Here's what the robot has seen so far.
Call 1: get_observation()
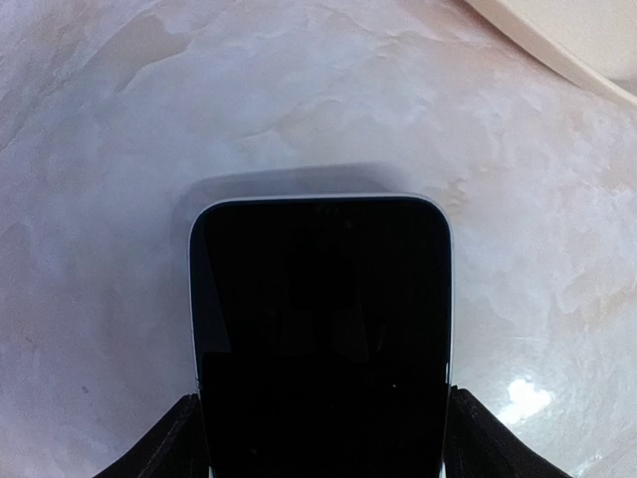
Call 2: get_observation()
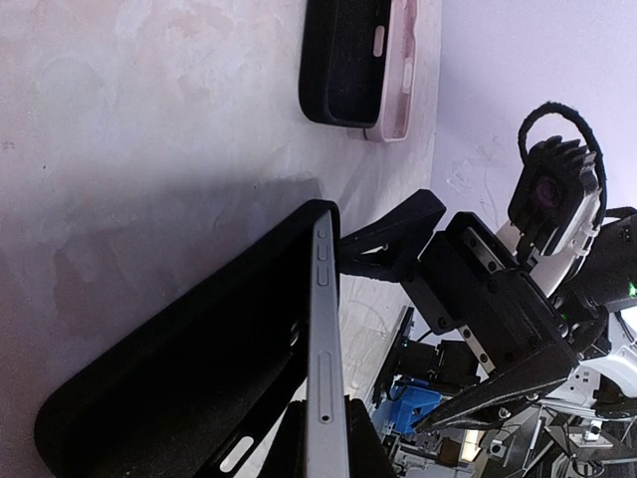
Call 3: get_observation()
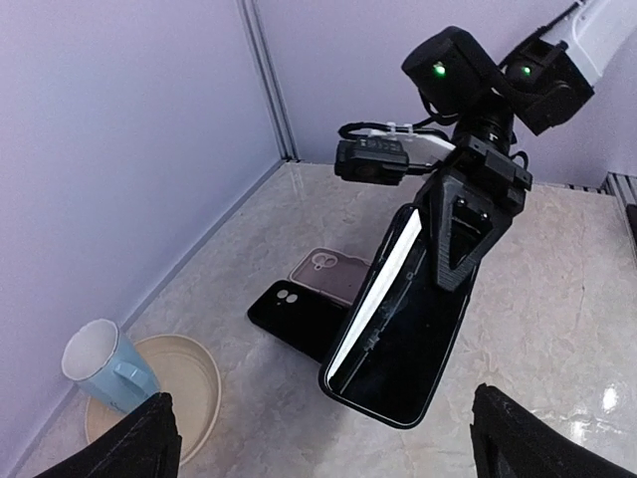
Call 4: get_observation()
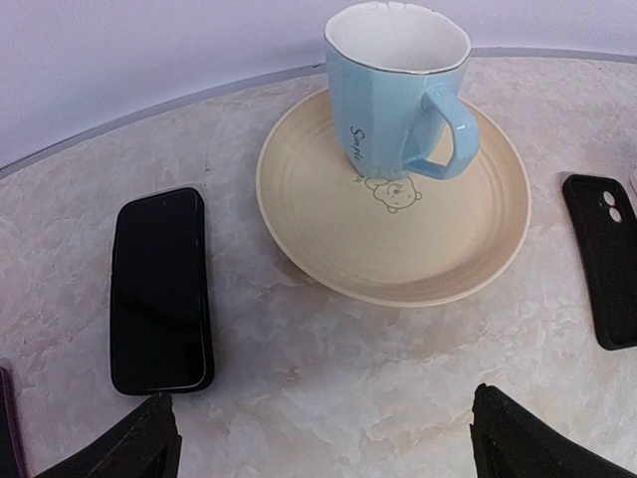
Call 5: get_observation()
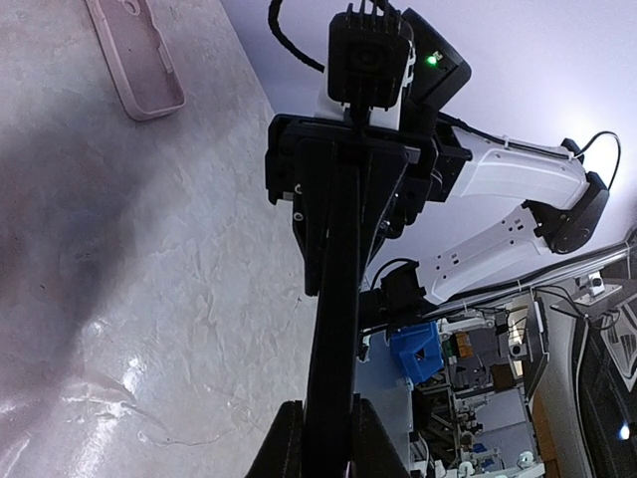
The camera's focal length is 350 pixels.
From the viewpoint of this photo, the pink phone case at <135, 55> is 240 millimetres away.
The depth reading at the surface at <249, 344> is 305 millimetres.
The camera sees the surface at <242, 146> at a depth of 405 millimetres.
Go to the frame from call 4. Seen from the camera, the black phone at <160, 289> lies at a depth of 222 millimetres.
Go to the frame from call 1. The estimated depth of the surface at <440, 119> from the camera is 108 millimetres.
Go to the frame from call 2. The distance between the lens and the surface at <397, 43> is 223 millimetres.
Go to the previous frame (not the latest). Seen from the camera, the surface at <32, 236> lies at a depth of 265 millimetres.
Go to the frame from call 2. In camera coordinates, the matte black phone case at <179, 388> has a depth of 92 millimetres.
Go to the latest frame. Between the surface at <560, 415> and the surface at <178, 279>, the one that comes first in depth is the surface at <178, 279>.
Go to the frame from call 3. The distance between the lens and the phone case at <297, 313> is 445 millimetres.
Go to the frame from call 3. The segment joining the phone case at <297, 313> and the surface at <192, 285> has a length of 198 millimetres.
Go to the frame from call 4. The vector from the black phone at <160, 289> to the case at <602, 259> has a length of 336 millimetres.
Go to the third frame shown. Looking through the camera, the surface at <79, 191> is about 419 millimetres away.
